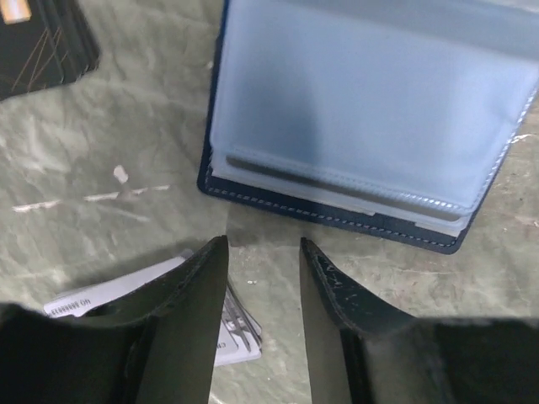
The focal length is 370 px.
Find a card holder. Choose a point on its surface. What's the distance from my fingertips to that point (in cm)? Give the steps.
Where the fingertips would meet: at (263, 247), depth ≈ 14.9 cm
Card holder: at (375, 92), depth ≈ 11.1 cm
Ahead = object depth - fingertip depth = 11.1 - 14.9 = -3.8 cm
Right of the fingertips ≈ 3.6 cm
Down from the fingertips ≈ -5.2 cm
Distance = sqrt(ahead^2 + right^2 + down^2) = sqrt((-3.8)^2 + 3.6^2 + (-5.2)^2) = 7.4 cm
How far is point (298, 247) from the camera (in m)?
0.15
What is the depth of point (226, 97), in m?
0.12
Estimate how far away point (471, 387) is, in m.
0.03
